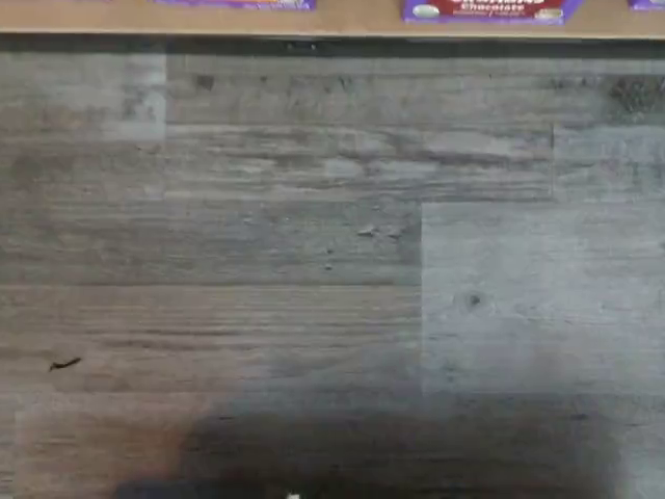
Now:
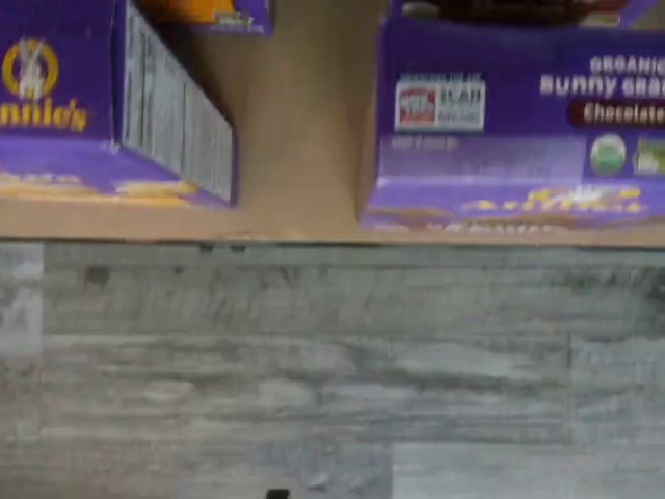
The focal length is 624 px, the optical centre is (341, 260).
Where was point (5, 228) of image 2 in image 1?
[154, 22]
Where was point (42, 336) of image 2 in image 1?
[165, 126]
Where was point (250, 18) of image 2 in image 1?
out of view
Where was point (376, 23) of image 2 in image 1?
out of view
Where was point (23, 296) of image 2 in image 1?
[151, 97]
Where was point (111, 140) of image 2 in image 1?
out of view
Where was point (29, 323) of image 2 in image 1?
[156, 116]
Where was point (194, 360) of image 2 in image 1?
[276, 143]
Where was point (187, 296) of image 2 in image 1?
[271, 97]
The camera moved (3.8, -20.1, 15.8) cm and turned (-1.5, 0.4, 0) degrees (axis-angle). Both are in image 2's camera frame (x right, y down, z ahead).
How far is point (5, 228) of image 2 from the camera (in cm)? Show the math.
Match in image 1: (154, 22)
Lens distortion: small
With the camera's turn undone = (154, 22) rotated by (1.5, -0.4, 0) degrees = (147, 3)
Shift in y = 3 - 228 = -225 px
Pixels from centre = 3 - 260 = -257 px
Depth = (focal length * move down - pixels from centre * move ahead) / shift = (624 * (-20.1) - (-257) * 15.8) / (-225) = (-12542.4 - (-4060.6)) / (-225) = -8481.8 / (-225) = 37.7 cm
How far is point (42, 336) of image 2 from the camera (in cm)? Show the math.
Match in image 1: (165, 126)
Lens distortion: small
With the camera's turn undone = (165, 126) rotated by (1.5, -0.4, 0) degrees = (159, 109)
Shift in y = 109 - 336 = -227 px
Pixels from centre = 109 - 260 = -151 px
Depth = (focal length * move down - pixels from centre * move ahead) / shift = (624 * (-20.1) - (-151) * 15.8) / (-227) = (-12542.4 - (-2385.8)) / (-227) = -10156.6 / (-227) = 44.7 cm
